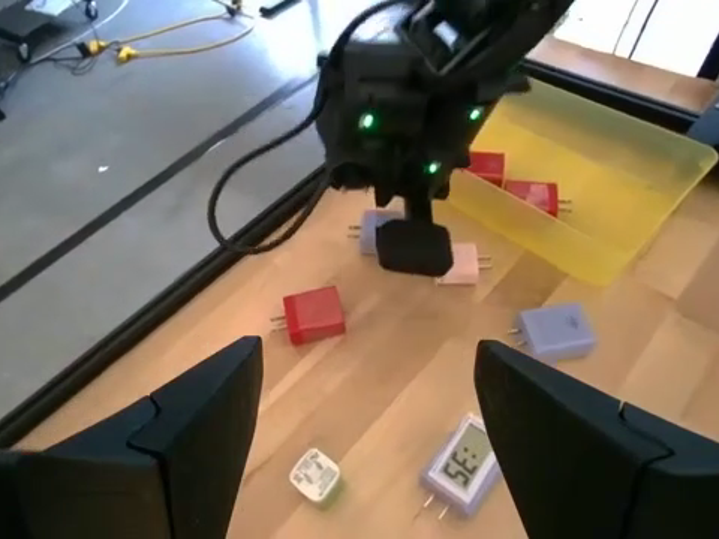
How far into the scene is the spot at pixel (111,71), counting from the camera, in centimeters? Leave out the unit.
246.7
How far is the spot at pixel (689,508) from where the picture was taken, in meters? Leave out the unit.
0.053
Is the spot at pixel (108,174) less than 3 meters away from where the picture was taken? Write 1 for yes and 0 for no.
1
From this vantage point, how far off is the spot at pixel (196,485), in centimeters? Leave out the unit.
6.7
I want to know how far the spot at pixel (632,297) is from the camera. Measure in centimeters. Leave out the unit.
49.4
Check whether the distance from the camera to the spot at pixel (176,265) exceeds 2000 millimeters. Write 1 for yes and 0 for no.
0
